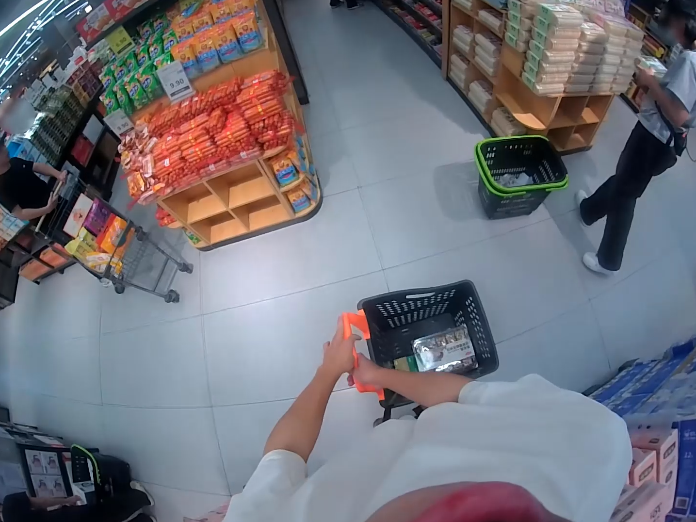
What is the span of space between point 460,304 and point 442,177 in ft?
3.29

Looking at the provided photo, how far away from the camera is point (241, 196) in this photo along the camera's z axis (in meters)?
1.60

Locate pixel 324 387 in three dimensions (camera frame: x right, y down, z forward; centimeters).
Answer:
(-4.7, 25.8, 57.5)

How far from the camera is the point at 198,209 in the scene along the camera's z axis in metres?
1.54

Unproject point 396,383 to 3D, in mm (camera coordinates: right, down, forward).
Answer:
(100, 253, 576)

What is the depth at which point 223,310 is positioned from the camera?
68.70 inches

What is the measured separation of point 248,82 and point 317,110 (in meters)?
1.25

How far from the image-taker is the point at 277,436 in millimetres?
437

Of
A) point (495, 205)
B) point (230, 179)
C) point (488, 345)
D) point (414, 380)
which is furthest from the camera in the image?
point (230, 179)

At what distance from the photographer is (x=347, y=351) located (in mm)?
686

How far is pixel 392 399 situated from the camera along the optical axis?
0.88 meters

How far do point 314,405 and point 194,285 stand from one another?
5.329 feet

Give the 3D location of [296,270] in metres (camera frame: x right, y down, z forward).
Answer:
(-0.299, 0.055, 1.745)

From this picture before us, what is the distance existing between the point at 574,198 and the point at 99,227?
3131 millimetres

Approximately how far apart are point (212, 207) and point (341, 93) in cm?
152.5

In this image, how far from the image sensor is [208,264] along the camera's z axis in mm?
1847

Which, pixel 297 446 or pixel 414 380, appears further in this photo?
pixel 414 380

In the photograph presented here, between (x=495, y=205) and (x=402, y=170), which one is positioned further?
(x=402, y=170)

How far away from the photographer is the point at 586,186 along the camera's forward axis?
5.178ft

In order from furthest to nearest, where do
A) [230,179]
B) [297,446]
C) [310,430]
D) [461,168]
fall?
[461,168]
[230,179]
[310,430]
[297,446]

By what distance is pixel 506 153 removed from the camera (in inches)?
58.33

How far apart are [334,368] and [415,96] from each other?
89.22 inches

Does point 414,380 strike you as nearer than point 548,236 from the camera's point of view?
Yes
